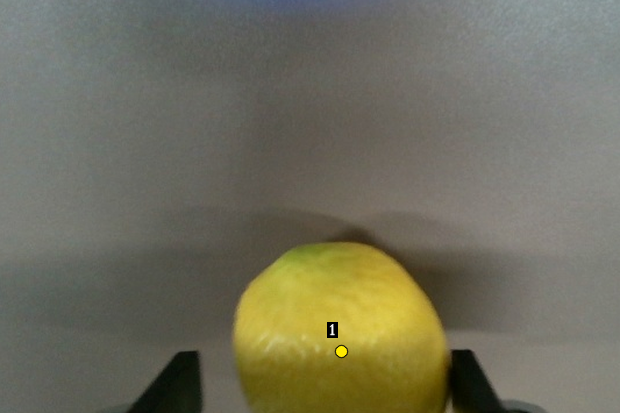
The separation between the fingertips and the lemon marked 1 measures 4.7 cm.
